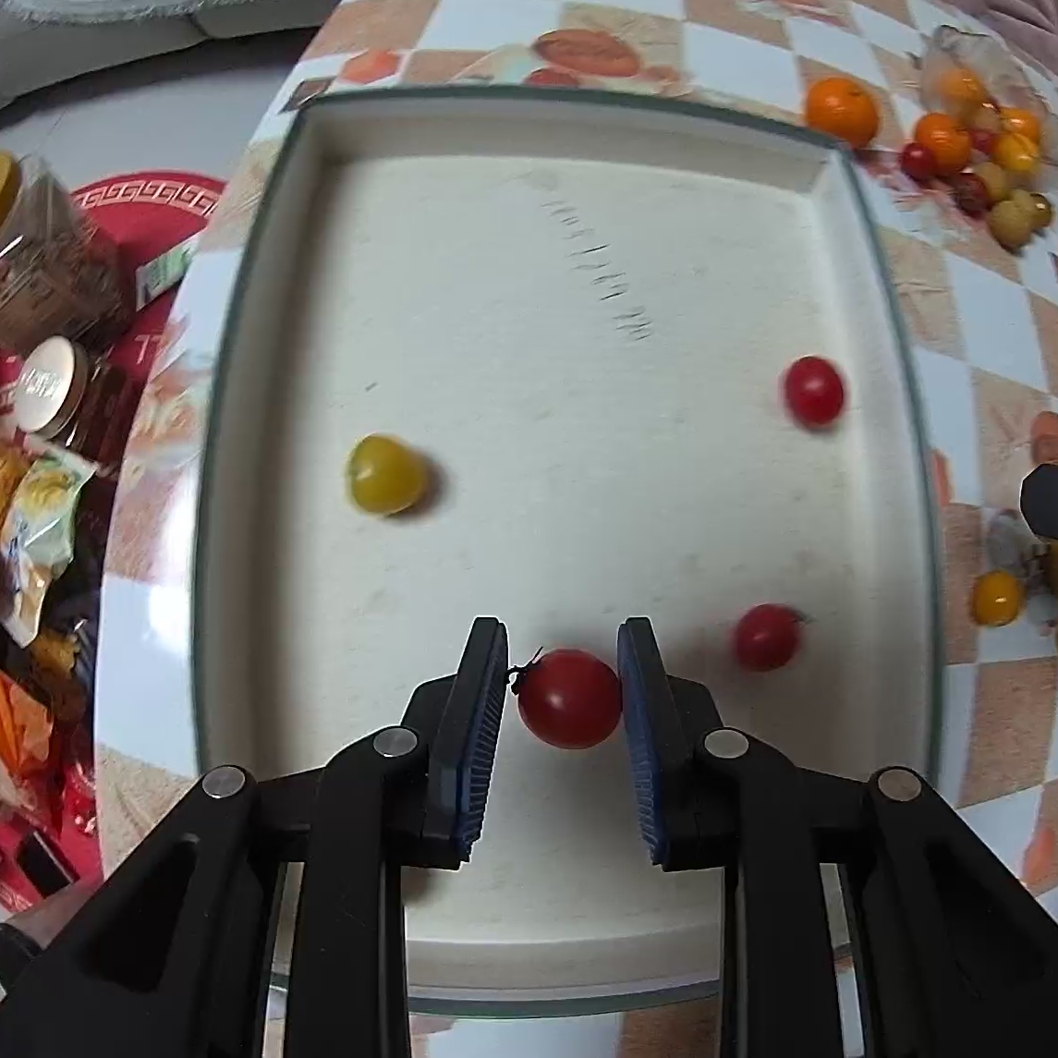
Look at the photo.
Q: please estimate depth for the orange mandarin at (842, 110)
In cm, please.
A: approx. 19.4 cm
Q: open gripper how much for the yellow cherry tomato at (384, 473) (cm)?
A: approx. 2.2 cm
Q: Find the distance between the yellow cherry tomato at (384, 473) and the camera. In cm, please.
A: approx. 14.6 cm
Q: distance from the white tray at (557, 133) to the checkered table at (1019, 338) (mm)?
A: approx. 238 mm
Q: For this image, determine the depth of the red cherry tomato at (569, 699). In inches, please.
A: approx. 4.3 in
